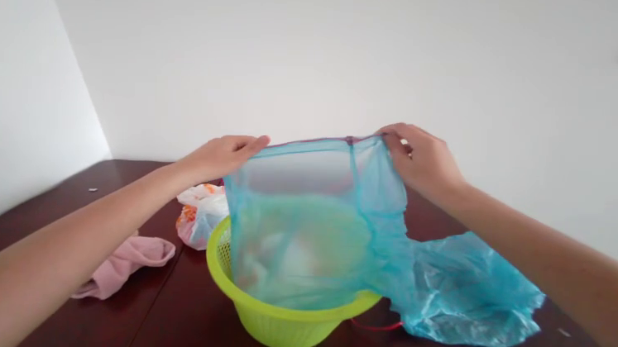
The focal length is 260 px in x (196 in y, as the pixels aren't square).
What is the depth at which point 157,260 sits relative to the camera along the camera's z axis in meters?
0.516

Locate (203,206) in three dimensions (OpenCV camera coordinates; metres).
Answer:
(-0.258, 0.105, 0.613)

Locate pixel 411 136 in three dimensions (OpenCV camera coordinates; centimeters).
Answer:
(13.9, -6.9, 36.5)

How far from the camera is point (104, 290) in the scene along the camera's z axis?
0.440m

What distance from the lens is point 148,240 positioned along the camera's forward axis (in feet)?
1.797

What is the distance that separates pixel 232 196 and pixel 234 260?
131mm

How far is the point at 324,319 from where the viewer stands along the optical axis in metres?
0.296

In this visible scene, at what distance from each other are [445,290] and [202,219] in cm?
54.2

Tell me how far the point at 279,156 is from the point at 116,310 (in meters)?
0.509

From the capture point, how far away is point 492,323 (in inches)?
21.09

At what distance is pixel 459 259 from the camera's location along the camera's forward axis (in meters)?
0.636

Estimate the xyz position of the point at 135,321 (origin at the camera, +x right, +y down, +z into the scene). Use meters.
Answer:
(-0.333, 0.375, 0.491)

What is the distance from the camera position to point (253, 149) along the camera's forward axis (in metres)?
0.373

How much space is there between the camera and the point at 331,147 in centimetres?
41.2

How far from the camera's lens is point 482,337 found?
0.508m
